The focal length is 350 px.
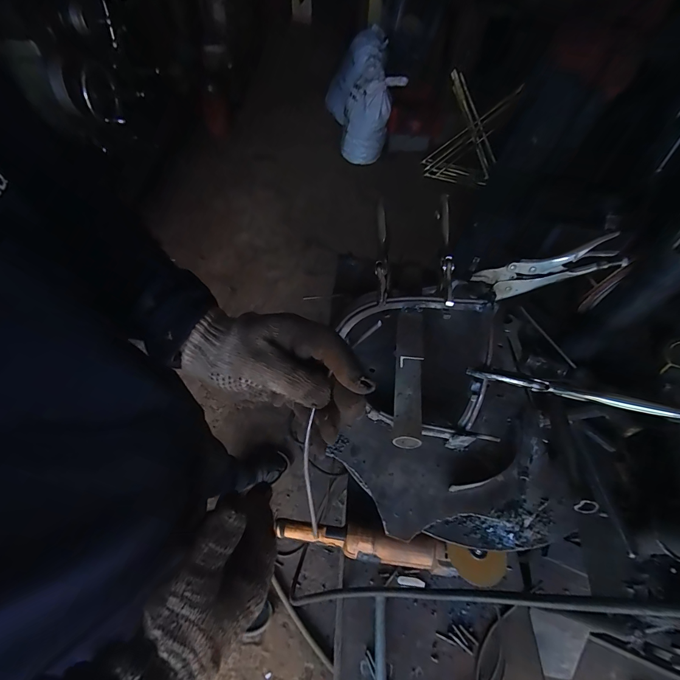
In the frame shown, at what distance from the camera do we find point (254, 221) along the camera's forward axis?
1.883 metres

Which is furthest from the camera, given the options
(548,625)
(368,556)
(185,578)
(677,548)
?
(548,625)

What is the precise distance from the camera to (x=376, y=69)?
6.783 ft

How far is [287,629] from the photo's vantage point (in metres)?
0.959

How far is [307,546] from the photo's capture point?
1077 mm

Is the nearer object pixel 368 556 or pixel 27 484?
pixel 27 484

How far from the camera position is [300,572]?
103.2 cm

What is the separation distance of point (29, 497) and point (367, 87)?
2.404 metres

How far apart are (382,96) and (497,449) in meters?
2.173

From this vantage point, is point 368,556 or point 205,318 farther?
point 368,556

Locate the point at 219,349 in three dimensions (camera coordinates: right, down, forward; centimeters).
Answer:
(-9.4, 0.7, 27.4)

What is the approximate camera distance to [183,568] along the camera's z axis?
0.264 metres

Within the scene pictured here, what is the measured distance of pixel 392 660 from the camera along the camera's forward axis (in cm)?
55.4

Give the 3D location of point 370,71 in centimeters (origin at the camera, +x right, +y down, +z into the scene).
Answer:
(18.3, -160.2, 208.9)

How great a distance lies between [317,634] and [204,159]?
7.309 feet

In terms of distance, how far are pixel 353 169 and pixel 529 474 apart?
2545 millimetres

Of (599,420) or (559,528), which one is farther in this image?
(599,420)

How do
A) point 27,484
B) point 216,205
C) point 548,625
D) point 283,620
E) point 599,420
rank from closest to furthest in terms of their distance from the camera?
point 27,484 → point 599,420 → point 548,625 → point 283,620 → point 216,205

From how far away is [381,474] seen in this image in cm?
40.5

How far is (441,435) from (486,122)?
7.720ft

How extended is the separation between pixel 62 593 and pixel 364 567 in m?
0.543

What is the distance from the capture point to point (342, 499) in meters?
1.148

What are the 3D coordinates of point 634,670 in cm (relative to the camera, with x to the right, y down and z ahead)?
(83.1, 93.2, 98.7)
